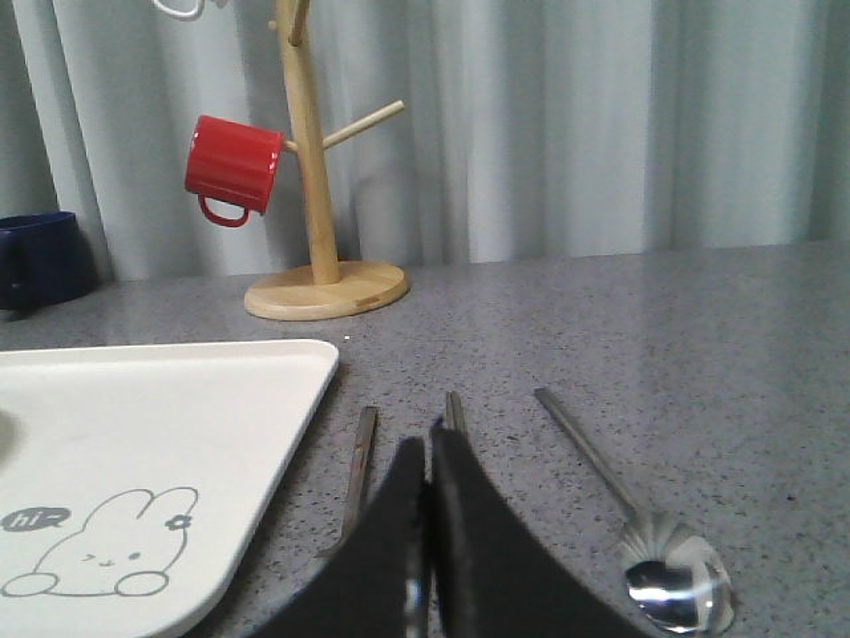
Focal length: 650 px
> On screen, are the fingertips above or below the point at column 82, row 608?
The fingertips appear above the point at column 82, row 608 in the picture.
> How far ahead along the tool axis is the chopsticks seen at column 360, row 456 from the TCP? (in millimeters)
The approach-axis offset between the TCP and the chopsticks seen at column 360, row 456 is 187 millimeters.
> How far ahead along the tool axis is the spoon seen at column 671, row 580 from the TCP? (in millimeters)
The approach-axis offset between the TCP and the spoon seen at column 671, row 580 is 88 millimeters.
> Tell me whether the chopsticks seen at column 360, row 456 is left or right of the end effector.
The chopsticks seen at column 360, row 456 is positioned to the gripper's left.
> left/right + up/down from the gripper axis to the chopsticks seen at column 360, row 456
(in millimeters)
To line the gripper up with the chopsticks seen at column 360, row 456 in its own frame, it should move 35 millimeters left and 119 millimeters down.
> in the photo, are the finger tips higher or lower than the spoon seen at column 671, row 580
The finger tips are higher in the photo.
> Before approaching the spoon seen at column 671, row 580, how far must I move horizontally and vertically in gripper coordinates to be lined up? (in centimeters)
Aligning the claw with the spoon seen at column 671, row 580 in the gripper frame takes 8.5 centimeters right and 10.4 centimeters down.
